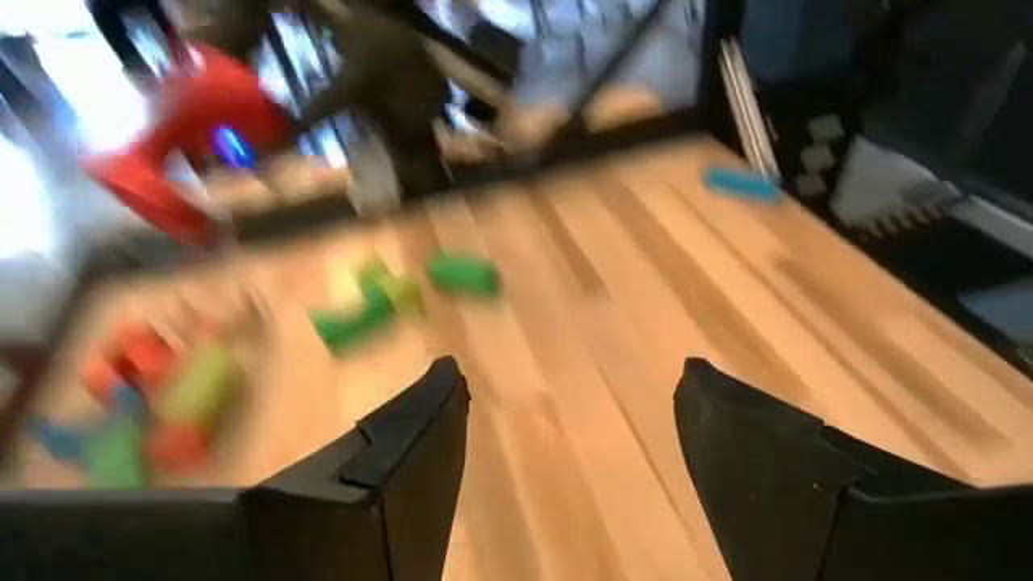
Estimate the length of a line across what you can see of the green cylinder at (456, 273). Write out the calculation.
True size ≈ 6.9 cm
Opposite edges: (426, 270), (499, 279)
Apparent size = √((499 − 426)² + (279 − 270)²) = 74 px
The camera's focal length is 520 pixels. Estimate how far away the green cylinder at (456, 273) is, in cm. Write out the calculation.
Distance = focal length × true size / apparent size = 520 × 6.9 / 74 = 48.5 cm
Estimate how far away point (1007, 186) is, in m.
1.731
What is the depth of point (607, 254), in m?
0.510
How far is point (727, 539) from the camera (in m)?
0.084
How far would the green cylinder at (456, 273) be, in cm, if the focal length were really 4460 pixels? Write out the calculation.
Distance = focal length × true size / apparent size = 4460 × 6.9 / 74 = 415.9 cm
